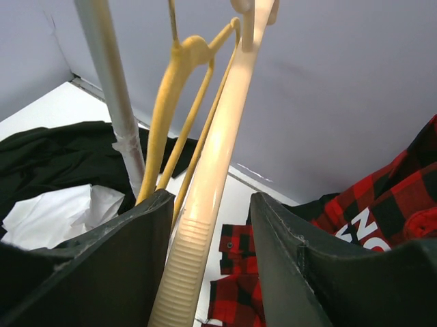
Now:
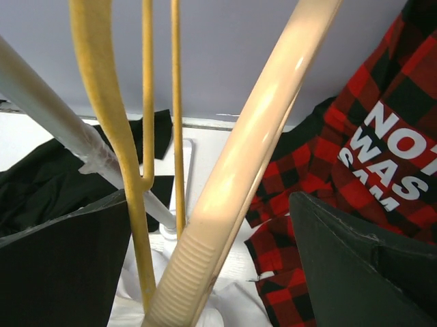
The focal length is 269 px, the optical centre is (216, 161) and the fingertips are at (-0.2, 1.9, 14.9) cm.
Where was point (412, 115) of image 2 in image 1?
[388, 229]
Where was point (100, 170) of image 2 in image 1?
[124, 153]
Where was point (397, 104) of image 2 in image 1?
[379, 215]
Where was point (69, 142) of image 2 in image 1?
[115, 121]
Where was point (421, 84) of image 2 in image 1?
[401, 205]
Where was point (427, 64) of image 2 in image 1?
[409, 191]
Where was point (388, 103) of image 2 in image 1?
[373, 212]
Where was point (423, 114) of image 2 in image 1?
[395, 231]
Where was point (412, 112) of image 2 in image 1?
[388, 226]
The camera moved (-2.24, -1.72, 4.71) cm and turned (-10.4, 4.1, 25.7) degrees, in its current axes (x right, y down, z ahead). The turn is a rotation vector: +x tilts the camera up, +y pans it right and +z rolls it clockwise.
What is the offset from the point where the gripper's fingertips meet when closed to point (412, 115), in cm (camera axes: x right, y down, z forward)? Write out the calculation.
Match in image 1: (388, 229)
Lens distortion: small
With the camera's turn undone = (388, 229) rotated by (10.4, -4.1, -25.7) degrees = (363, 106)
Shift in x = 363 − 412 = -49 px
Pixels from centre = 363 − 216 = 147 px
Depth = (focal length × move right − pixels from centre × move ahead) / shift = (269 × (-2.24) − 147 × 4.71) / (-49) = (-602.56 − 692.37) / (-49) = -1294.93 / (-49) = 26.4 cm
Right of the camera ≈ 19.5 cm
Down from the camera ≈ -4.6 cm
From the fingertips = (right, down, depth) − fingertips = (19.5, -4.6, 26.4) − (-0.2, 1.9, 14.9) = (19.7, -6.5, 11.5) cm
Between the fingers? no
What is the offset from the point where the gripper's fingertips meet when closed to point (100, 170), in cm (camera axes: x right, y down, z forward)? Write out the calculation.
Match in image 1: (124, 153)
Lens distortion: small
With the camera's turn undone = (124, 153) rotated by (10.4, -4.1, -25.7) degrees = (97, 151)
Shift in y = 151 − 170 = -19 px
Pixels from centre = 151 − 161 = -10 px
Depth = (focal length × move down − pixels from centre × move ahead) / shift = (269 × (-1.72) − (-10) × 4.71) / (-19) = (-462.68 − (-47.1)) / (-19) = -415.58 / (-19) = 21.9 cm
Right of the camera = (x − centre x) × depth / focal length = (100 − 216) × 21.9 / 269 = -9.4 cm
Down from the camera = (y − centre y) × depth / focal length = (170 − 161) × 21.9 / 269 = 0.7 cm
From the fingertips = (right, down, depth) − fingertips = (-9.4, 0.7, 21.9) − (-0.2, 1.9, 14.9) = (-9.2, -1.2, 7.0) cm
Between the fingers? no
